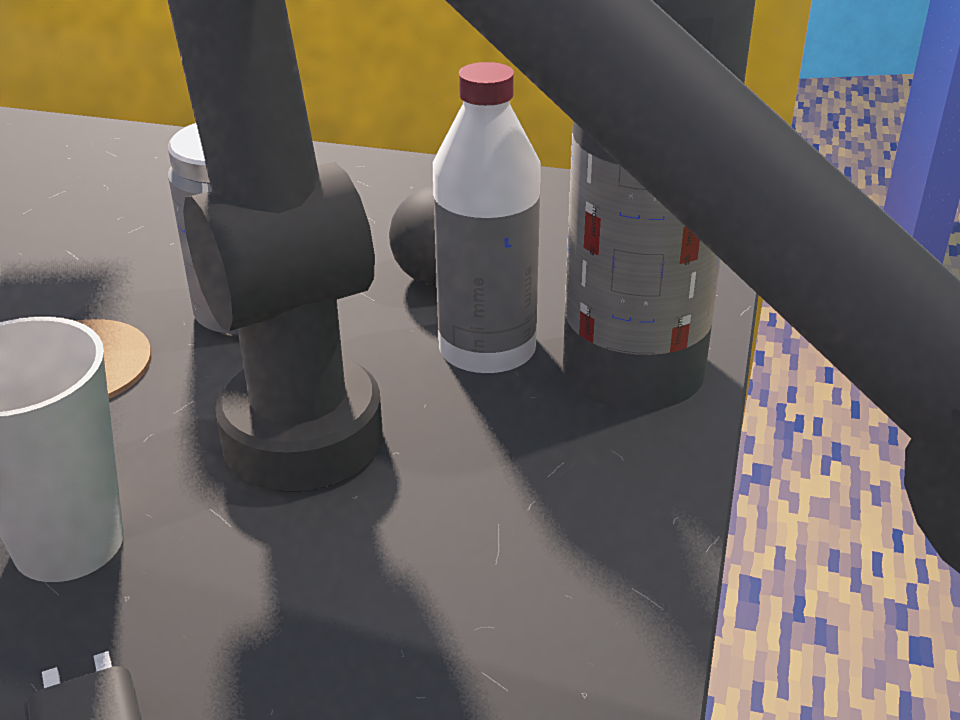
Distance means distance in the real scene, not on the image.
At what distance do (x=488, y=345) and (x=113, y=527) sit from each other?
24.2cm

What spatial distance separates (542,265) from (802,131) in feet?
8.507

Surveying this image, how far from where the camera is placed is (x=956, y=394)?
388 mm

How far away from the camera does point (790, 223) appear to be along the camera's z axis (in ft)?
1.306

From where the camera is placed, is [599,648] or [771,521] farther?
[771,521]

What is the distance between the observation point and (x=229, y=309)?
0.541 meters

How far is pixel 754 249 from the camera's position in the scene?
1.333 ft

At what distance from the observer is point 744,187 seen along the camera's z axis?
0.401 metres

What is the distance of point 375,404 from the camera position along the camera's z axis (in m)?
0.620

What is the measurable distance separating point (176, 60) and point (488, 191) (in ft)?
2.087

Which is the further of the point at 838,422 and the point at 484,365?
the point at 838,422

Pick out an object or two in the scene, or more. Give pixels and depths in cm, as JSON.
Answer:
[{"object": "cup", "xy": [56, 450], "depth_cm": 50.7}]

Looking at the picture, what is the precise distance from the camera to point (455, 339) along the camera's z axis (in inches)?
27.21

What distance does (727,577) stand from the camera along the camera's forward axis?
1.801 metres

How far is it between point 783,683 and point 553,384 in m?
1.118

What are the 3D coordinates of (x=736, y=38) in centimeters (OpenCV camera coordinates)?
(12.4, -15.6, 54.9)

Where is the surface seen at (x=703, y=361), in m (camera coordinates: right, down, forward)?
(0.133, 0.001, 0.672)

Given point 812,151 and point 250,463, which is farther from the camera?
point 250,463
